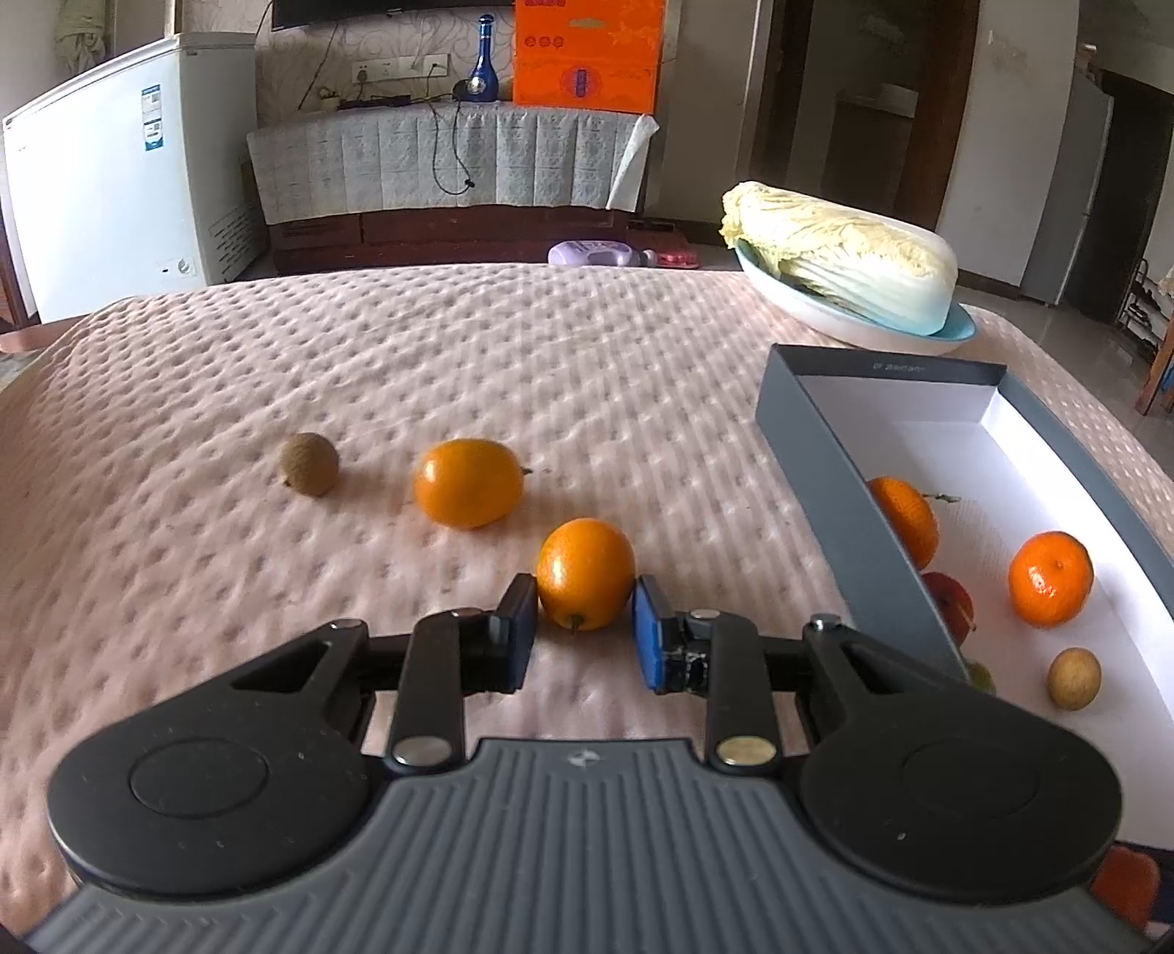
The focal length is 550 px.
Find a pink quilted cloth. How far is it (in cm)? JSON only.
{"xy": [514, 353], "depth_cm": 29.5}
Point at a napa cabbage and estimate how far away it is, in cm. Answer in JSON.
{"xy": [844, 257], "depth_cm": 34.5}
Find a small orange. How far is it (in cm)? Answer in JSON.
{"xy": [585, 573], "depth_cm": 14.5}
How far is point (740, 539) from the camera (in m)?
0.20
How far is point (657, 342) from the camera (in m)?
0.32
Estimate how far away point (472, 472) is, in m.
0.18
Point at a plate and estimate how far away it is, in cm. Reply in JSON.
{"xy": [822, 312], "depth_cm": 31.5}
